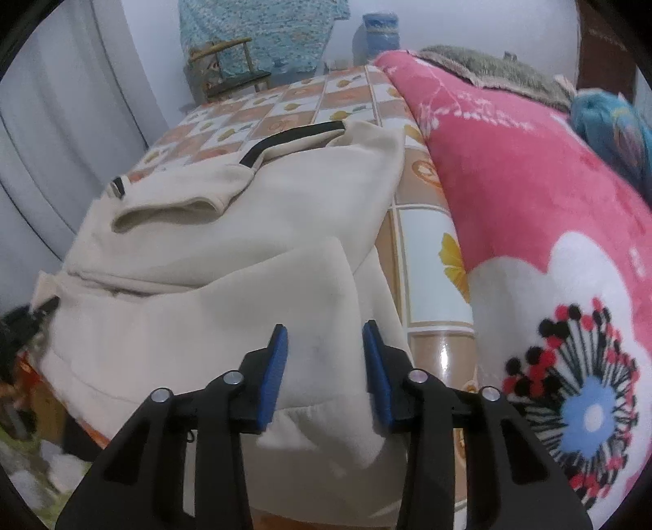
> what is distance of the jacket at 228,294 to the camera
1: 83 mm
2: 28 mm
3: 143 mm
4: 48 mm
3: 143 mm
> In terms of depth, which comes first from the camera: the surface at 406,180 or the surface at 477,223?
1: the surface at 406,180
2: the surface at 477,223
2: the surface at 477,223
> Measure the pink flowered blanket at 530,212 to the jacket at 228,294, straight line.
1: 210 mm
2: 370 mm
1: 210 mm
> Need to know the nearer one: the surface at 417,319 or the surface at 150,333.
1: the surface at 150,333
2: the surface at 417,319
2: the surface at 417,319
